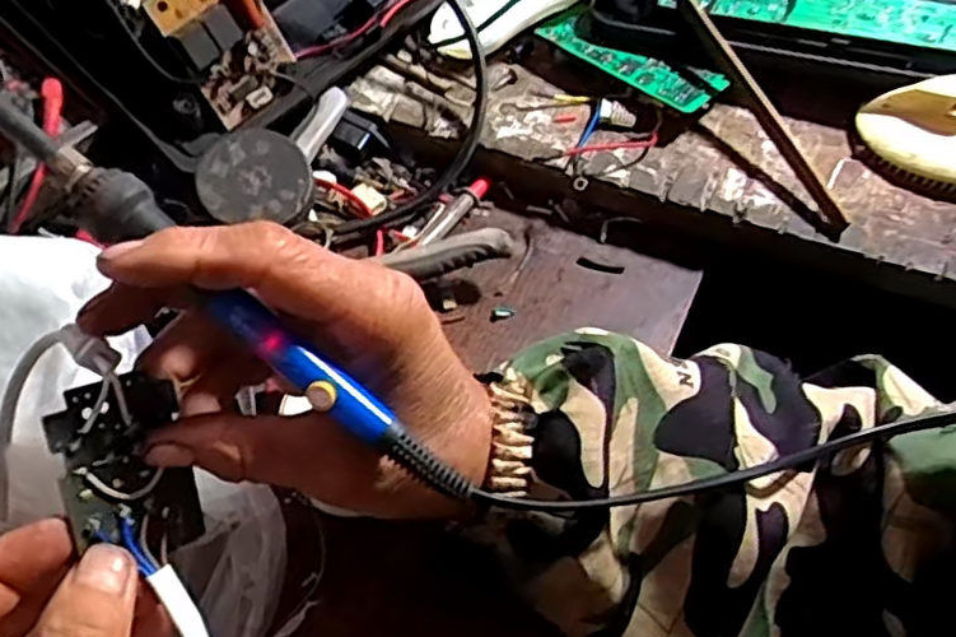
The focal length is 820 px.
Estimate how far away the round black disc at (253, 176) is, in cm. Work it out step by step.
Edge pixels: (194, 176), (312, 176)
Actual size ~ 6.1 cm
Apparent size = 312 - 194 = 118 px
Distance from the camera = focal length * actual size / apparent size = 820 * 6.1 / 118 = 42.4 cm
